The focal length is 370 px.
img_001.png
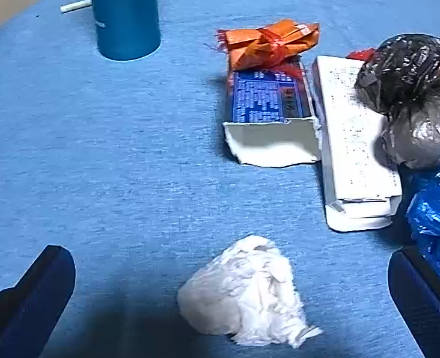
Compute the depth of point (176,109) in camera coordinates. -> 27.9 centimeters
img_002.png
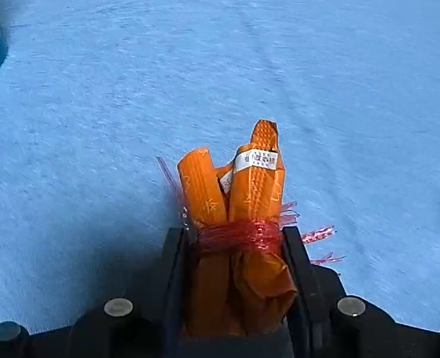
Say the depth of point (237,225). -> 10.8 centimeters
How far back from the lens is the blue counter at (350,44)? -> 26.9 centimeters
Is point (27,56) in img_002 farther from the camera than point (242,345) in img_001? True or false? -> true
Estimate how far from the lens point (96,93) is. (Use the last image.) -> 22.3 centimeters
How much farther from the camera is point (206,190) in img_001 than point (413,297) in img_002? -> 6.9 centimeters
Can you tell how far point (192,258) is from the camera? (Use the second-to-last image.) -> 20.3 centimeters
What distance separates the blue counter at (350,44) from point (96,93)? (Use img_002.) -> 19.8 centimeters
